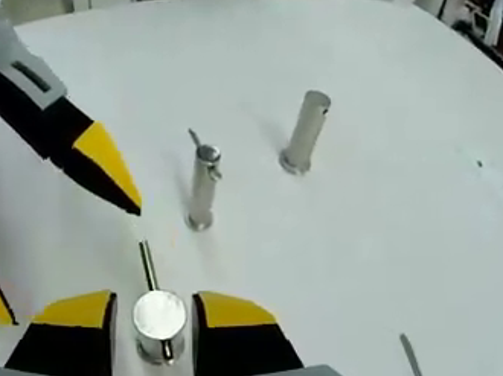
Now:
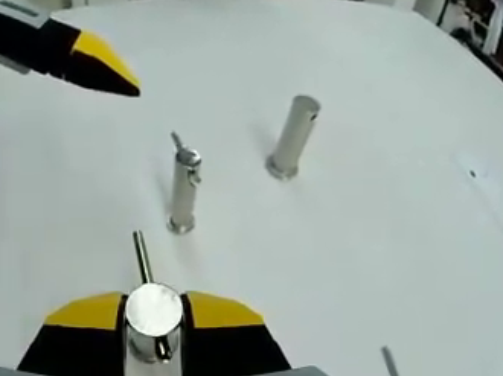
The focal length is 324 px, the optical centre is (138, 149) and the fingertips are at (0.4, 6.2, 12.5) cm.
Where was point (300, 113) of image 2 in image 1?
[312, 108]
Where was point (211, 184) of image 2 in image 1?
[229, 179]
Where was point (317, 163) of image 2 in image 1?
[329, 158]
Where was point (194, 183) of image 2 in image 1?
[214, 178]
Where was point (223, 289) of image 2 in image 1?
[236, 289]
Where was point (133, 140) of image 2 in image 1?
[148, 140]
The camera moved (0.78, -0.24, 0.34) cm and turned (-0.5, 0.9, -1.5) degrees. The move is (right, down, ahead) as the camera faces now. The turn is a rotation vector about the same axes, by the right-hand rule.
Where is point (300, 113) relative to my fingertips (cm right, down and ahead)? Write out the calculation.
Same point in image 1: (312, 108)
Lens distortion: too large to triangulate
Depth ≈ 18.9 cm
Right of the camera ≈ 10.5 cm
Down from the camera ≈ -2.4 cm
From the fingertips = (right, down, depth) - fingertips = (10.5, -2.4, 18.9) - (0.4, 6.2, 12.5) = (10.1, -8.6, 6.4) cm
Between the fingers? no
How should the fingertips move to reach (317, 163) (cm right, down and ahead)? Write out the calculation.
Same point in image 1: (329, 158)
Lens distortion: too large to triangulate
Depth ≈ 23.5 cm
Right of the camera ≈ 14.6 cm
Down from the camera ≈ 1.1 cm
From the fingertips = (right, down, depth) - fingertips = (14.6, 1.1, 23.5) - (0.4, 6.2, 12.5) = (14.2, -5.1, 11.0) cm
Between the fingers? no
